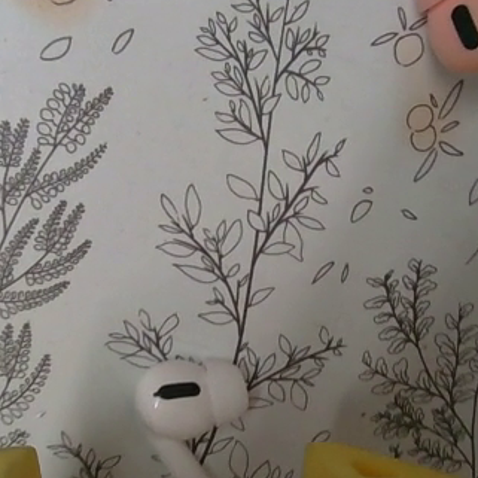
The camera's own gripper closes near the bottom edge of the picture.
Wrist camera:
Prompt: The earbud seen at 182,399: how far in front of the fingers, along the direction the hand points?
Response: 25 mm

